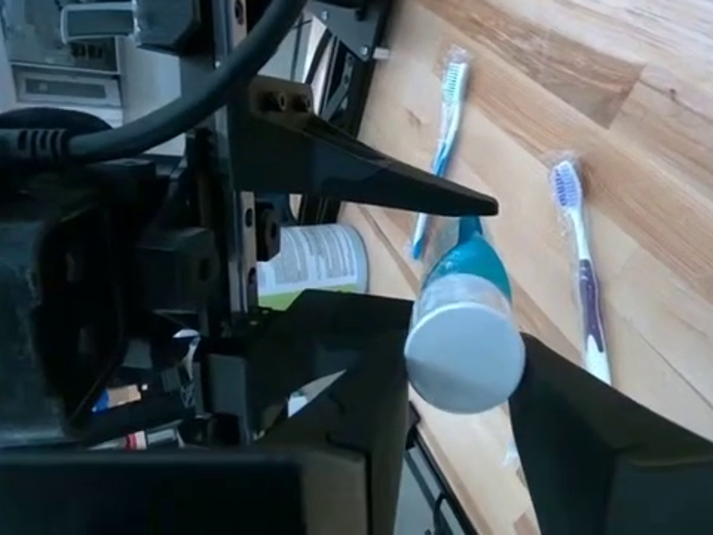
fingertips to the toothbrush seen at 565,177, forward component along the gripper's axis only in centimetres? Tell me briefly. Answer: Around 22.0 cm forward.
How far am I from the white cap seen at 462,344, measured at the fingertips in centimetres? Tell me briefly. Answer: Roughly 2.1 cm.
what sideways move puts the gripper in line with the toothbrush seen at 565,177 in centimetres? Tell me briefly. Answer: About 8.9 cm right, I think.
